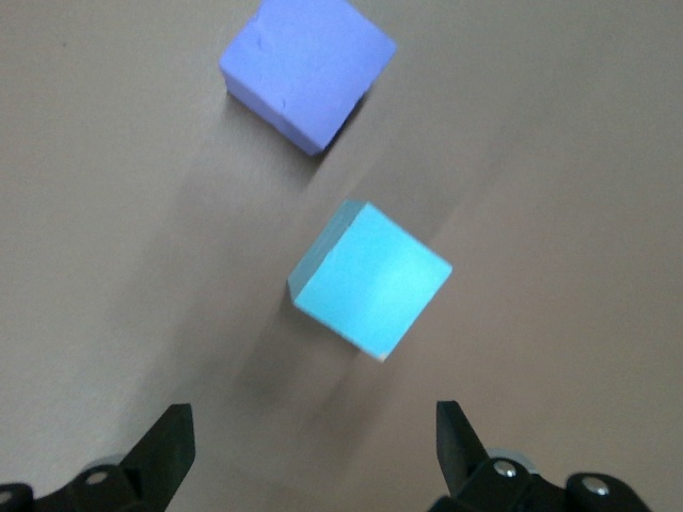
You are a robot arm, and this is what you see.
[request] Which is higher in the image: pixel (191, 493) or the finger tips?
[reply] In the image, the finger tips appear higher than pixel (191, 493).
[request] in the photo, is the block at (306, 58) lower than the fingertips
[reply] No.
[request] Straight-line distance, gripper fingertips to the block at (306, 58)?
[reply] Something like 15.1 cm.
